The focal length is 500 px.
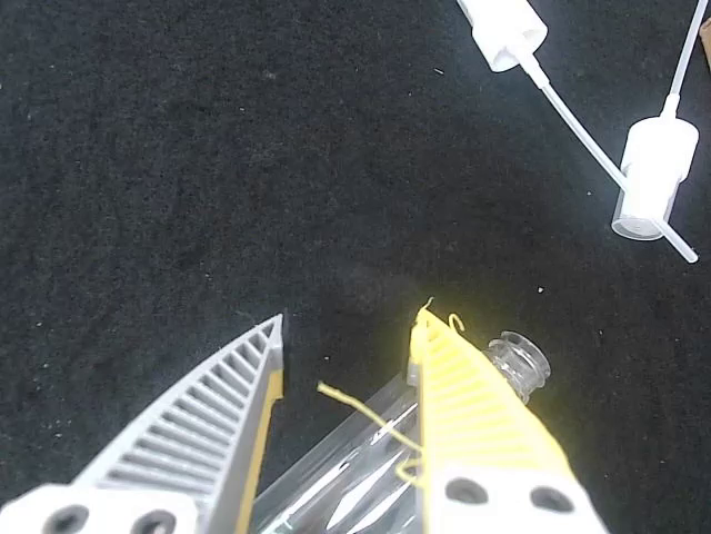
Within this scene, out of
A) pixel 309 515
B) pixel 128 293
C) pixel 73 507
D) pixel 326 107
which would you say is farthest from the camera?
pixel 326 107

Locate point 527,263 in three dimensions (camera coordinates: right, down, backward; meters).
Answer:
(0.068, 0.002, -0.186)

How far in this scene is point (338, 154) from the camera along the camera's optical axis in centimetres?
18.8

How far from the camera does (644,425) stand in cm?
17.6

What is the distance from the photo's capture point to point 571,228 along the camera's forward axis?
19.2cm

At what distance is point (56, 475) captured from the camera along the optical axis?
15.0 centimetres

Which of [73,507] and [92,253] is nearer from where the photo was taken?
[73,507]

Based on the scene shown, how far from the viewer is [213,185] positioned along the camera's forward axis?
0.18 metres

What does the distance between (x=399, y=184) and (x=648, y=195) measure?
91 millimetres

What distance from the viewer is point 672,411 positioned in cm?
17.9

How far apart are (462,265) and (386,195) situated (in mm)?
38

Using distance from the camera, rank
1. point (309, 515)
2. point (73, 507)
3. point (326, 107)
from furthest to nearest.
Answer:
point (326, 107)
point (309, 515)
point (73, 507)

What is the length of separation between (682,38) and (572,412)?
0.578 ft

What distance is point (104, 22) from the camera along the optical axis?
0.19 metres

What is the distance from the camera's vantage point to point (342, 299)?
174 millimetres

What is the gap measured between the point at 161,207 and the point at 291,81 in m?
0.07

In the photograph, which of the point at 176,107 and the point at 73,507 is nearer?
the point at 73,507

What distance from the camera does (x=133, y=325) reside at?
6.45 inches

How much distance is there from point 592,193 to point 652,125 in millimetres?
32

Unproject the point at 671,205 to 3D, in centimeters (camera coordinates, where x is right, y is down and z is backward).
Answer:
(13.1, -2.1, -20.1)

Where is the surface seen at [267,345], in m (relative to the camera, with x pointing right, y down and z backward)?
(-0.017, 0.020, -0.118)

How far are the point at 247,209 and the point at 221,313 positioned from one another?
0.123 ft

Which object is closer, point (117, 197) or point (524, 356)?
point (524, 356)
